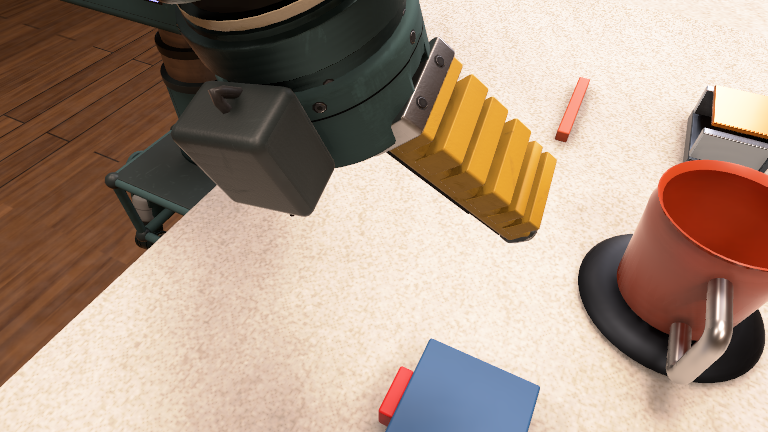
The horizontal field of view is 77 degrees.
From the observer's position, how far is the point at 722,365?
1.369ft

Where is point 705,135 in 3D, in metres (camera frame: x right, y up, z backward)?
(0.382, 0.096, -0.570)

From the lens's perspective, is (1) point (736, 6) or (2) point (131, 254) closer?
(1) point (736, 6)

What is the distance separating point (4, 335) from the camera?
129.3cm

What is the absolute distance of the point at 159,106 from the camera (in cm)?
201.5

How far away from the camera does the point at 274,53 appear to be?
0.121 metres

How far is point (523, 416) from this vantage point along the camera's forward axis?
13.53 inches

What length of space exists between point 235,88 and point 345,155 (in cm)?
4.1

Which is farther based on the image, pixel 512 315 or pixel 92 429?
pixel 512 315

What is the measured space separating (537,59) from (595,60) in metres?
0.095

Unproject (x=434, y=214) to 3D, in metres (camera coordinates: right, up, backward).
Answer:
(0.058, 0.002, -0.552)

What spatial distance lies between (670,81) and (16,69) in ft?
8.617

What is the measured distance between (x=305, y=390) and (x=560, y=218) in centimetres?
33.6

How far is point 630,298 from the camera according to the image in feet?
1.453

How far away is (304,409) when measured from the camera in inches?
15.77

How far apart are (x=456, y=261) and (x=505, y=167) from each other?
0.341 meters

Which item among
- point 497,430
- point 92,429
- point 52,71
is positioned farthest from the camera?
point 52,71

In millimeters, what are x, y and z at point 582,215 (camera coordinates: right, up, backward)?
(229, 1, -553)

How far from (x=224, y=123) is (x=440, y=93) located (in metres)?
0.072

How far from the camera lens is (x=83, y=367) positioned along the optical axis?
1.392ft

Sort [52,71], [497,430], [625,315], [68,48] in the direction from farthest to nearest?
1. [68,48]
2. [52,71]
3. [625,315]
4. [497,430]

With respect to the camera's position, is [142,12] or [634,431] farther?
[142,12]

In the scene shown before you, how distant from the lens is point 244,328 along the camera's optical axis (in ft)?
1.481
